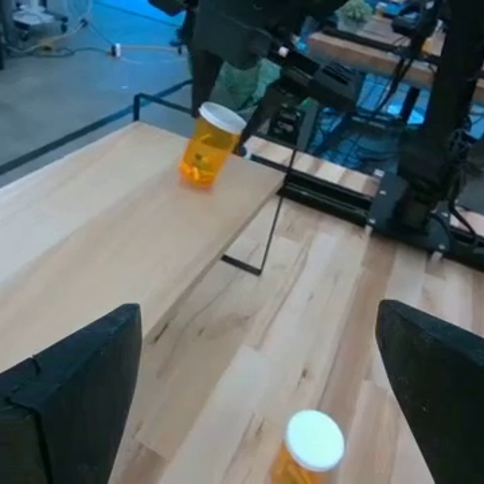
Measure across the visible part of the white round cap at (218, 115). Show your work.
Physical size ≈ 4.2 cm
Endpoints: (200, 106), (244, 128)
Size in pixels = sqrt((244 - 200)^2 + (128 - 106)^2) = 49 px
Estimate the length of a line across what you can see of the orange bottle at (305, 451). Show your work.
Physical size ≈ 4.1 cm
Endpoints: (283, 443), (337, 463)
Size in pixels = sqrt((337 - 283)^2 + (463 - 443)^2) = 58 px
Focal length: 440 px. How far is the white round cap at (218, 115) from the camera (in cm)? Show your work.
Distance = focal length * physical size / size in pixels = 440 * 4.2 / 49 = 37.7 cm
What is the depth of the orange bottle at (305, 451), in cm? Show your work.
Distance = focal length * physical size / size in pixels = 440 * 4.1 / 58 = 31.1 cm
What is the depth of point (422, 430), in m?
0.087
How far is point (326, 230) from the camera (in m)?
0.675
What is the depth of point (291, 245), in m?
0.628
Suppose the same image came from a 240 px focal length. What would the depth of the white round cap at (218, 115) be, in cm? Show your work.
Distance = focal length * physical size / size in pixels = 240 * 4.2 / 49 = 20.6 cm
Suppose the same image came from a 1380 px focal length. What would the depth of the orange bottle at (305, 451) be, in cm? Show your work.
Distance = focal length * physical size / size in pixels = 1380 * 4.1 / 58 = 97.6 cm
